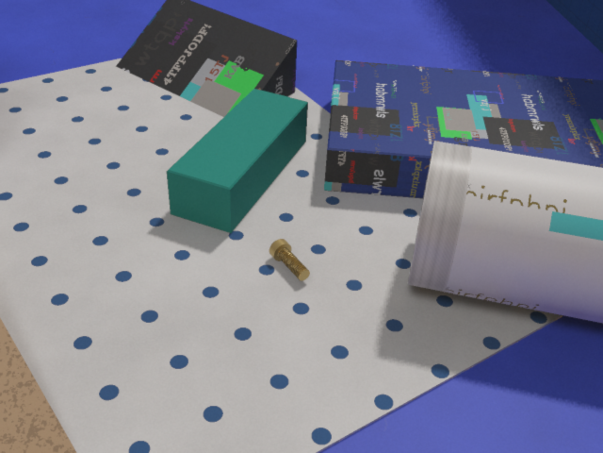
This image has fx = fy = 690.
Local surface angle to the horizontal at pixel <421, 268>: 82°
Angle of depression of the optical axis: 38°
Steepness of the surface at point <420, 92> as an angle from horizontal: 0°
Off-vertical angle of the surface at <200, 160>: 90°
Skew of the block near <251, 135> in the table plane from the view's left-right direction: 67°
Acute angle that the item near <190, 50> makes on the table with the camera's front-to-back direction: 54°
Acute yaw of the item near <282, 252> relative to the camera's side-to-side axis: 57°
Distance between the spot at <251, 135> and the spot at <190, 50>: 0.12 m
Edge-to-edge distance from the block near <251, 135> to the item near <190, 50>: 0.01 m
